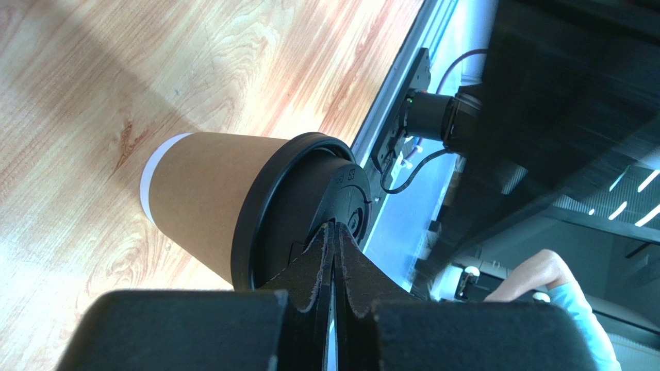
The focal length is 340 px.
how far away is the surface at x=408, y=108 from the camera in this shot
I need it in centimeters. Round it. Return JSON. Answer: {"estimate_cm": 46}
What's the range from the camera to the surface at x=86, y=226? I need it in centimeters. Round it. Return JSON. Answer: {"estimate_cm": 16}
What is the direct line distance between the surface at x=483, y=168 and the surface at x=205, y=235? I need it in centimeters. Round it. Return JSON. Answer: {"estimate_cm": 11}
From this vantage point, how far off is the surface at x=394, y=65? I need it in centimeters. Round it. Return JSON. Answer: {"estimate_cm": 43}
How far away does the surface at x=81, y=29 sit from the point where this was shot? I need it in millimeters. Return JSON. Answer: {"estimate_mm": 136}
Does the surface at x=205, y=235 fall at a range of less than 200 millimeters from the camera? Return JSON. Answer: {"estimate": true}
